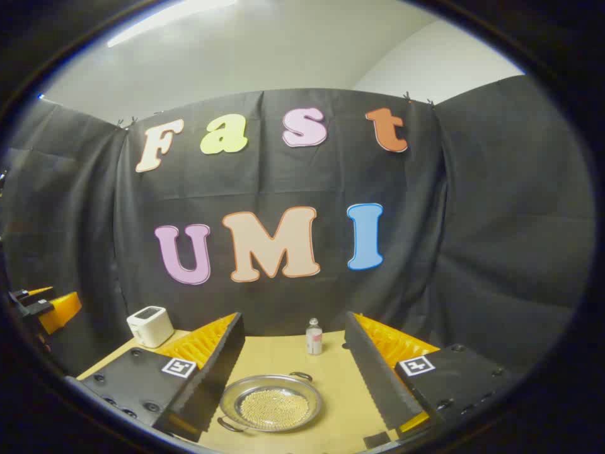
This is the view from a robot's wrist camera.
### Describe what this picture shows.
A gripper with black and yellow fingers reaches over a light-coloured table holding a round dish, a small bottle and a white boxy object, with colourful letters spelling "Fast UMI" on a black curtain behind.

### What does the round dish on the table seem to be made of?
Shiny metal

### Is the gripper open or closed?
The gripper is open.

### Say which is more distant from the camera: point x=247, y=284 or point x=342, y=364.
Point x=247, y=284.

